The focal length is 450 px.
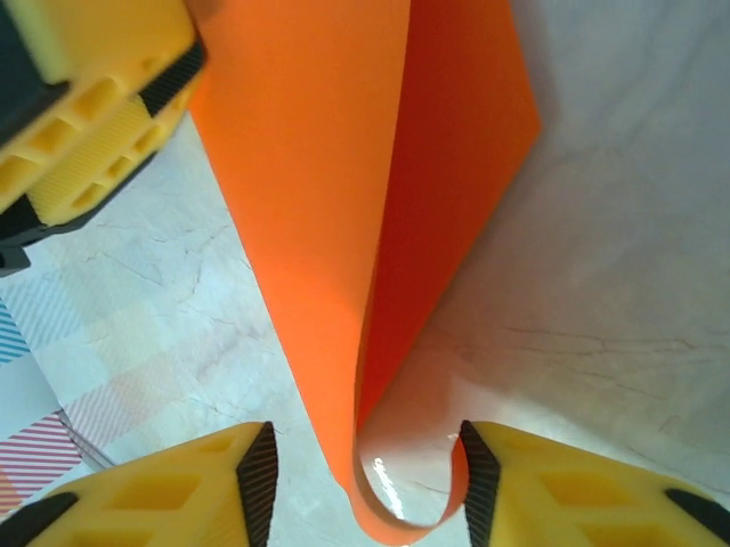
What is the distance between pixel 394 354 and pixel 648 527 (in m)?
0.068

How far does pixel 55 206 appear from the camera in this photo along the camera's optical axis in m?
0.115

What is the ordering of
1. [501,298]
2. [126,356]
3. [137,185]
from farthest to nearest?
[126,356] > [137,185] > [501,298]

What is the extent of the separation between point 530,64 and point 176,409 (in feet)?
0.843

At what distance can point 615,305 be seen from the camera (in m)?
0.078

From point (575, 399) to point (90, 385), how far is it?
407 mm

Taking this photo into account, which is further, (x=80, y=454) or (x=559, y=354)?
(x=80, y=454)

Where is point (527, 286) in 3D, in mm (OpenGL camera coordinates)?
(33, -2, -88)

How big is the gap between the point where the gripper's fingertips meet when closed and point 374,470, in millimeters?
65

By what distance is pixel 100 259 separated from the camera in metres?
0.235

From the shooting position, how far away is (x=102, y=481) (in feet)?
0.216

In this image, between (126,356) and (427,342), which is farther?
(126,356)

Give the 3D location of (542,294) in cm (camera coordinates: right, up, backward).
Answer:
(3.5, -0.4, -8.6)

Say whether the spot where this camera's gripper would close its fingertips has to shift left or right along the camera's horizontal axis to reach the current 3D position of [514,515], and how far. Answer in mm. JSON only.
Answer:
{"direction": "right", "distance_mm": 20}

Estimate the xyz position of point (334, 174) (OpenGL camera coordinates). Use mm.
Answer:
(-6, 23, -105)

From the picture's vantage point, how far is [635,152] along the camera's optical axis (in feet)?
0.220

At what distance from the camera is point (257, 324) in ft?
0.523

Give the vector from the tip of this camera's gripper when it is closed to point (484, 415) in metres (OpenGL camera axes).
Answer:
(0.029, 0.001, -0.016)

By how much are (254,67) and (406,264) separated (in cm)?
6.0

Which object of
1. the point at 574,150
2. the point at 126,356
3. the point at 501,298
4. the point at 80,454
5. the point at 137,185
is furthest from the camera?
the point at 80,454

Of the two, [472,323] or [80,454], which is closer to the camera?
[472,323]

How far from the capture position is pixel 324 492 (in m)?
0.182

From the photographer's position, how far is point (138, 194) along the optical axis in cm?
17.6

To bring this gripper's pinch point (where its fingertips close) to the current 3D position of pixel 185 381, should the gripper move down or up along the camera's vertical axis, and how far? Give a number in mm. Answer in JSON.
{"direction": "down", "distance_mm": 20}

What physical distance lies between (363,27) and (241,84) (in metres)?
0.041

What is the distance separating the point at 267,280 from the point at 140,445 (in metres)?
0.292

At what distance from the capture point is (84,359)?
0.354 meters
